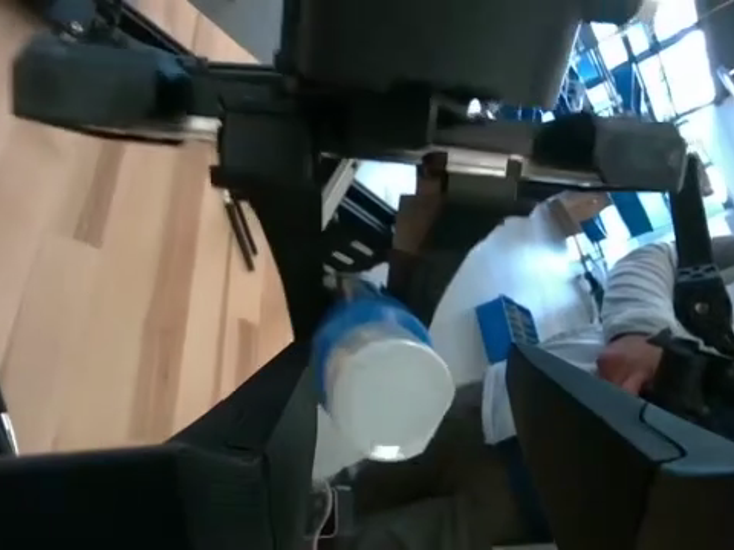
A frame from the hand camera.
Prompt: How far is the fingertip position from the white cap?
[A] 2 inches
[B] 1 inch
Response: B

